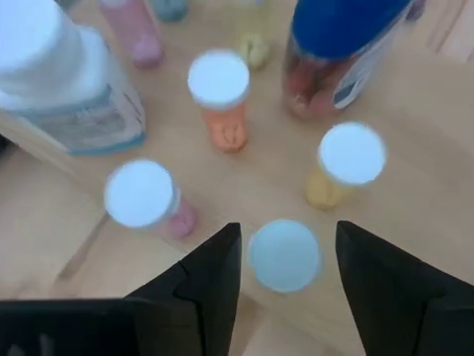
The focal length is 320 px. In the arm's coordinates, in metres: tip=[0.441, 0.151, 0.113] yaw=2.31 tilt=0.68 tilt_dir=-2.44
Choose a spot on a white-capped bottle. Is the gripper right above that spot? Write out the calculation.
White-capped bottle: pixel (283, 254)
Spot straight below the gripper: (286, 240)
Error right in the image ≈ 0.000 m
Error up in the image ≈ -0.005 m
Image right, in the arm's axes = (cos(yaw), sin(yaw)) = (cos(2.31), sin(2.31)) = (-0.674, 0.739)
Image up, in the arm's axes = (-sin(yaw), cos(yaw)) = (-0.739, -0.674)
Move = error right × image right + error up × image up = 0.000 × (-0.674, 0.739) + (-0.005) × (-0.739, -0.674) = (0.004, 0.003) m
New position = tip + move = (0.441, 0.151) + (0.004, 0.003) = (0.445, 0.154) m
Distance to move = √(0.004² + 0.003²) = 0.005 m
Lined up (within 0.02 m)? 0.005 < 0.02, so yes
